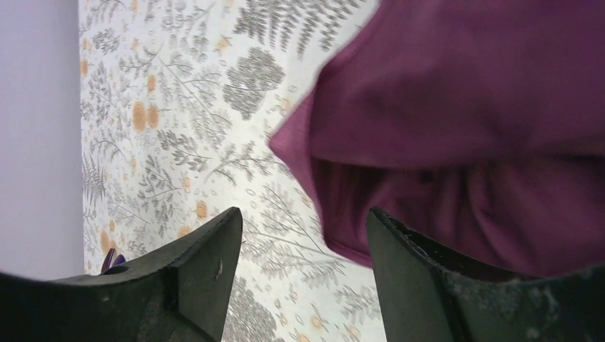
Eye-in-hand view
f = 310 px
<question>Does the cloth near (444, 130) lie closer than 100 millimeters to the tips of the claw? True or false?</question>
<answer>True.</answer>
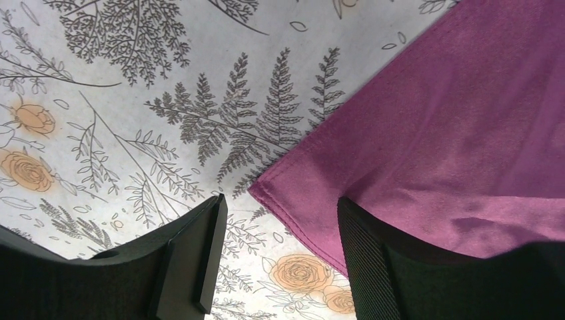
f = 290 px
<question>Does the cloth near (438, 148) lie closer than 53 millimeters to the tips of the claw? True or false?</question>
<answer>False.</answer>
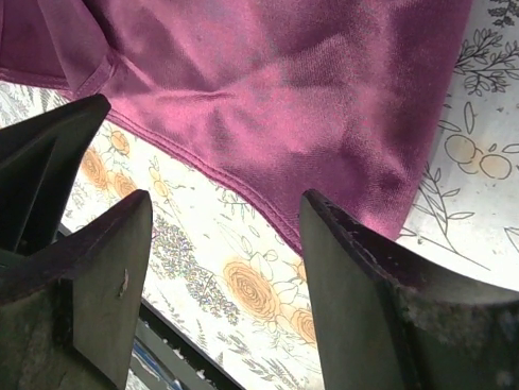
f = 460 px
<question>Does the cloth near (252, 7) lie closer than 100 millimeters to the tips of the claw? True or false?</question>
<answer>True.</answer>
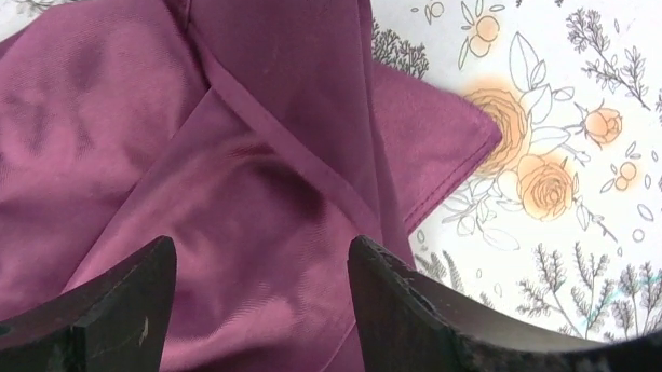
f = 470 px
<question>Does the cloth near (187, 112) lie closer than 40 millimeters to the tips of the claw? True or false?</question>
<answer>False.</answer>
